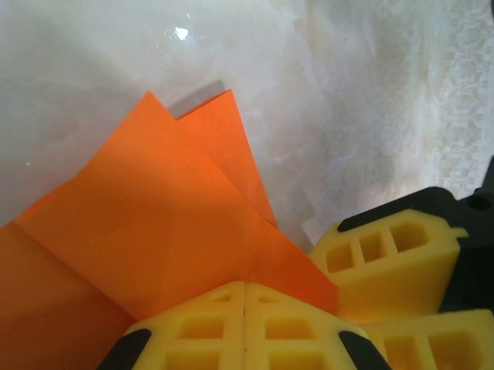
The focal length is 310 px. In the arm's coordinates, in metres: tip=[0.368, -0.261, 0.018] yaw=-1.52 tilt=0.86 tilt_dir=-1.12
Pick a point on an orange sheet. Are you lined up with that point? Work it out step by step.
Orange sheet: pixel (150, 223)
Where the gripper would land, going straight down: (244, 298)
Gap right in the picture ≈ -0.029 m
Gap up in the picture ≈ 0.029 m
Picture right, in the arm's axes = (cos(yaw), sin(yaw)) = (cos(-1.52), sin(-1.52)) = (0.051, -0.999)
Picture up, in the arm's axes = (-sin(yaw), cos(yaw)) = (0.999, 0.051)
Move = gap right × picture right + gap up × picture up = -0.029 × (0.051, -0.999) + 0.029 × (0.999, 0.051) = (0.027, 0.030) m
Target = tip + move = (0.368, -0.261) + (0.027, 0.030) = (0.395, -0.231) m
Distance to move = √(0.027² + 0.030²) = 0.040 m
Lined up (within 0.02 m)? 0.040 ≥ 0.02, so no
